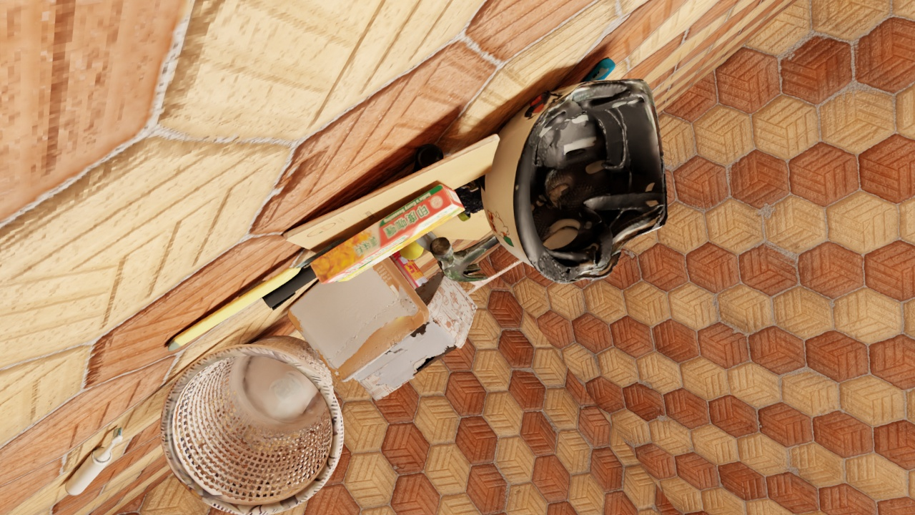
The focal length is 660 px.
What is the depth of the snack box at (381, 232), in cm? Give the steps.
Opposite edges: (317, 279), (456, 194)
Physical span ≈ 16.8 cm
Apparent span = √((456 − 317)² + (279 − 194)²) = 163 px
Distance = focal length × physical span ÷ apparent span = 660 × 16.8 ÷ 163 = 68.0 cm
